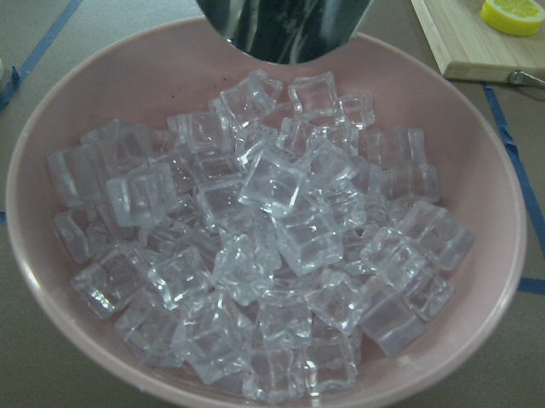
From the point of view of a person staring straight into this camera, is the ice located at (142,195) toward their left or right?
Right.
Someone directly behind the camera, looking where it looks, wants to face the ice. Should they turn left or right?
Left.
